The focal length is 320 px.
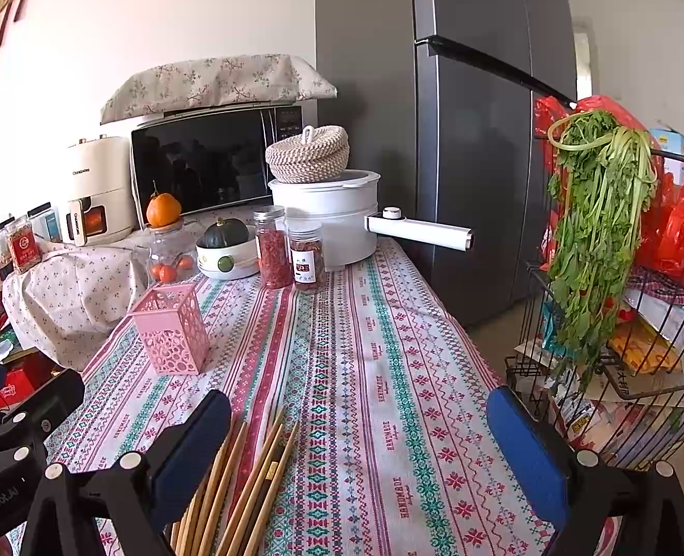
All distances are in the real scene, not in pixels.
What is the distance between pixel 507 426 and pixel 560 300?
22.3cm

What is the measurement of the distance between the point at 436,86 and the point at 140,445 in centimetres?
81.9

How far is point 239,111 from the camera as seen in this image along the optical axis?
71.8 centimetres

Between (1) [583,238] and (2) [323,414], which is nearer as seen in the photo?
(1) [583,238]

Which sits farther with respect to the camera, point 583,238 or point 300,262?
point 300,262

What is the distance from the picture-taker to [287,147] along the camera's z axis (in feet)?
2.005

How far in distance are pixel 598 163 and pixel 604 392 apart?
223 millimetres

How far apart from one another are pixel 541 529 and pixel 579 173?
0.961 ft

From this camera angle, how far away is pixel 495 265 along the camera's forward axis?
90.7 centimetres

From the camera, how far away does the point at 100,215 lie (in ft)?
2.232

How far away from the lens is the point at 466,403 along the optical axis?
30.9cm

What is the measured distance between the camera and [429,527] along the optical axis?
184 mm

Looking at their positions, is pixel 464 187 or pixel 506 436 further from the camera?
pixel 464 187

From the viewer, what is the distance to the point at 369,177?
24.99 inches

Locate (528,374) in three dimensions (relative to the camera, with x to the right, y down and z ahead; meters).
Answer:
(0.300, 0.151, 0.433)

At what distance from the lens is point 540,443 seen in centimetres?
6.5

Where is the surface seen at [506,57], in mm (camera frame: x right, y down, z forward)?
(446, -636, 650)
